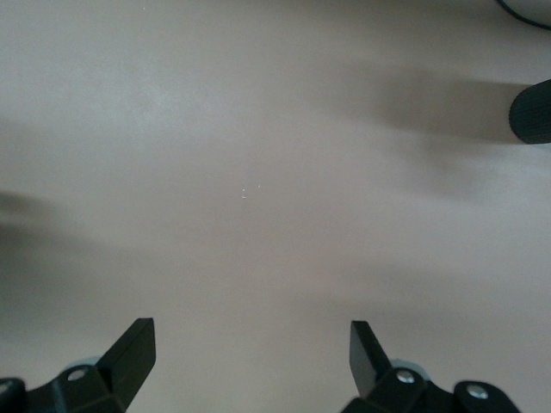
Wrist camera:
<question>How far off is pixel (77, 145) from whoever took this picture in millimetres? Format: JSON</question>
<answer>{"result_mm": 558}</answer>
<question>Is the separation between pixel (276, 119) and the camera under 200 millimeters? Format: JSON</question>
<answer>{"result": false}</answer>
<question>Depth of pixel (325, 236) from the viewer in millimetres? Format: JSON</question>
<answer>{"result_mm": 574}</answer>
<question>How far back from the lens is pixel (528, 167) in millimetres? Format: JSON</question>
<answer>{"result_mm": 558}</answer>
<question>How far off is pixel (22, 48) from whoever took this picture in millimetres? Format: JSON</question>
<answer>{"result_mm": 540}</answer>
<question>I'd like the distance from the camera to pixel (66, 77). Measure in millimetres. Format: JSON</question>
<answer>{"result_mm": 545}</answer>
